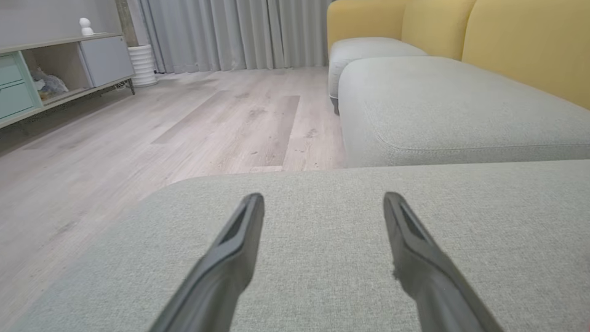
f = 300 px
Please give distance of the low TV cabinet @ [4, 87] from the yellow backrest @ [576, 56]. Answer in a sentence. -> The real-world distance between the low TV cabinet @ [4, 87] and the yellow backrest @ [576, 56] is approximately 244.3 cm.
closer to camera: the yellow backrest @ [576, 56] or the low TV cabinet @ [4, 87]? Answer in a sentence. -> Measured from the camera, the closer of the yellow backrest @ [576, 56] and the low TV cabinet @ [4, 87] is the yellow backrest.
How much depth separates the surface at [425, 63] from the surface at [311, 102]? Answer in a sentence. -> Seen from the camera, the surface at [311, 102] lies further off than the surface at [425, 63] by about 97.8 cm.
